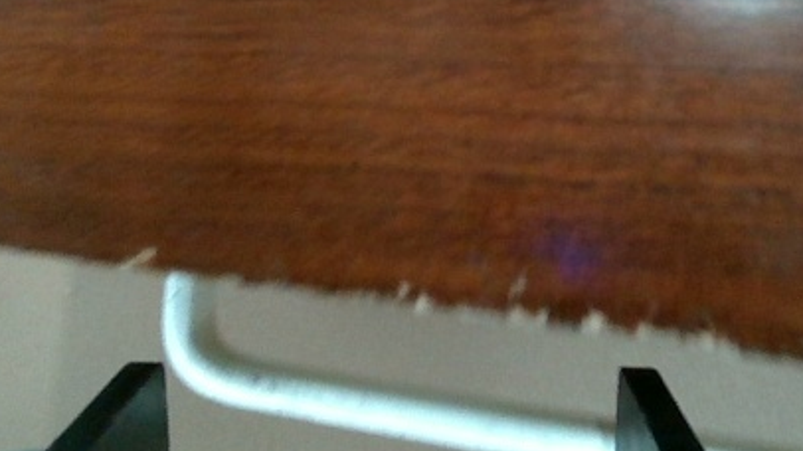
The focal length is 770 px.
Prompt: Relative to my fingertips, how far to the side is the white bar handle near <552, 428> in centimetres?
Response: 3.5 cm right

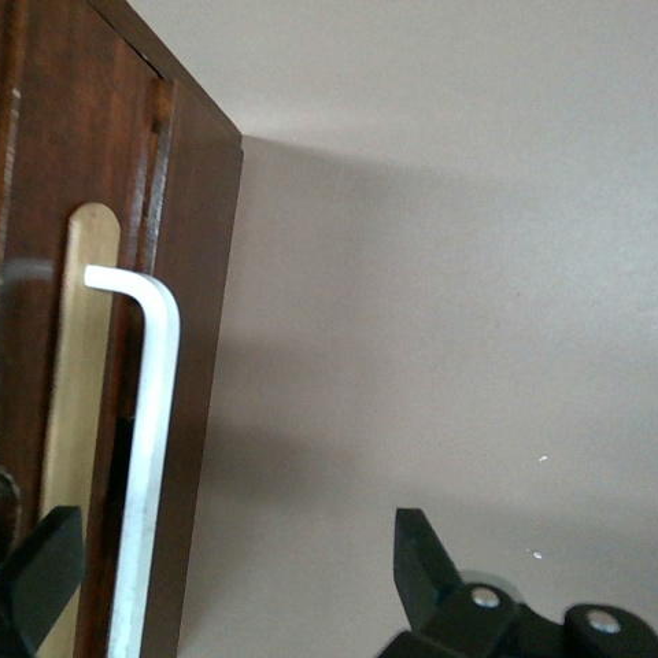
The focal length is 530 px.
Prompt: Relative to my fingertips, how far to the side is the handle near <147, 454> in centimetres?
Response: 3.1 cm left

